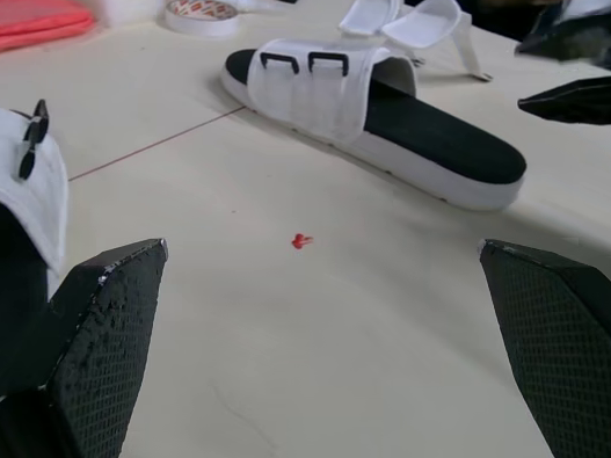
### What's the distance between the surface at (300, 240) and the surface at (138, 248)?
17.3 centimeters.

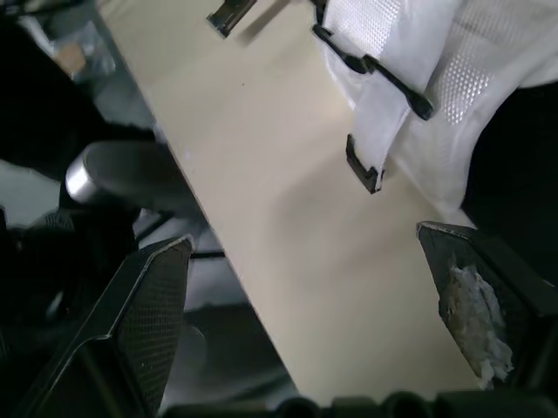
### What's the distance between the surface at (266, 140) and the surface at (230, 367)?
25.1 centimeters.

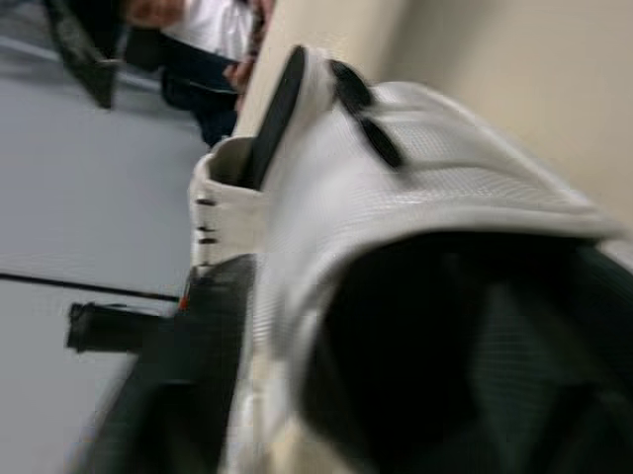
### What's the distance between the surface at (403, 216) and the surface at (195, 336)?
4.5 centimeters.

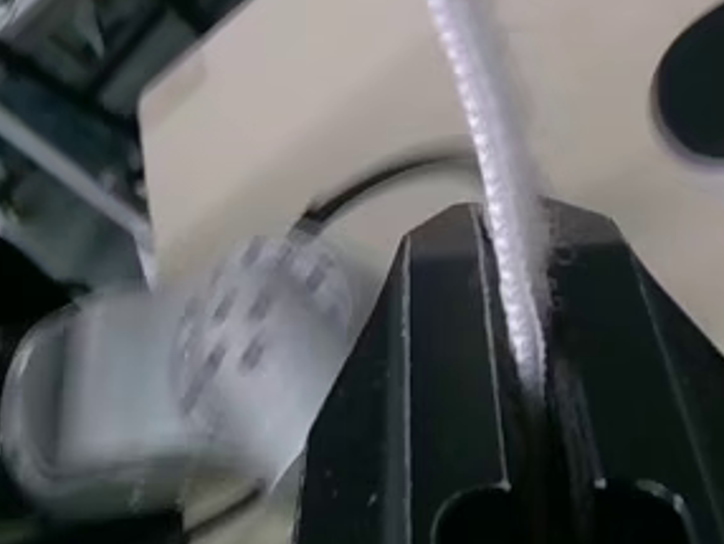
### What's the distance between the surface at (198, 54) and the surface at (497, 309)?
65.6 centimeters.

